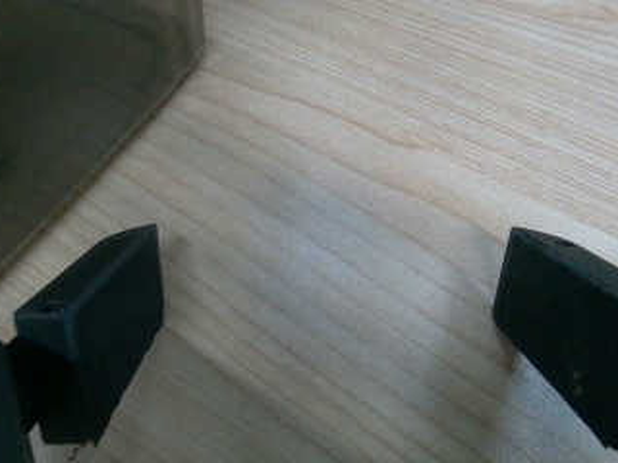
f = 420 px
Measured from the camera, the farther of the point at column 464, row 315 and the point at column 317, row 53 is the point at column 317, row 53.
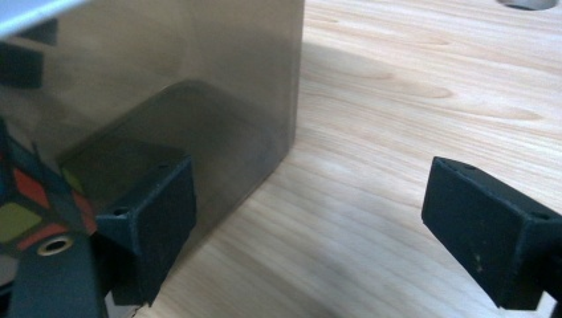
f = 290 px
Measured from the camera, the farther of the point at column 309, row 110 and the point at column 408, row 265 is the point at column 309, row 110.
